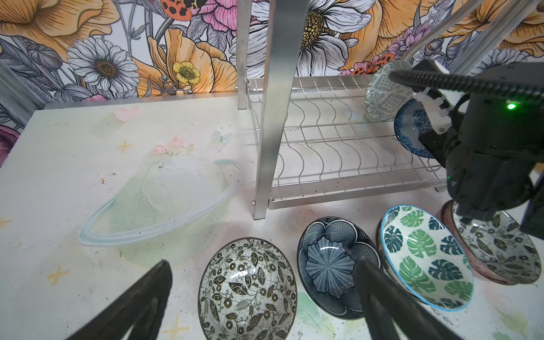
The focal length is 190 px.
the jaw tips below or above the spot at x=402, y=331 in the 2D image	Above
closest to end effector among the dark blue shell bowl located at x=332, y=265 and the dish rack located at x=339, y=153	The dark blue shell bowl
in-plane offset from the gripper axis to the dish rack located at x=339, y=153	Right 17 cm; down 8 cm
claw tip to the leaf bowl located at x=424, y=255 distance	33 cm
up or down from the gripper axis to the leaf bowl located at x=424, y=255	Down
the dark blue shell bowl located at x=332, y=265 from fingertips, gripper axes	Right 11 cm; down 17 cm; forward 13 cm
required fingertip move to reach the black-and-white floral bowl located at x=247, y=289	Left 2 cm; down 19 cm; forward 11 cm
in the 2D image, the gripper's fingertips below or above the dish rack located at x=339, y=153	Below
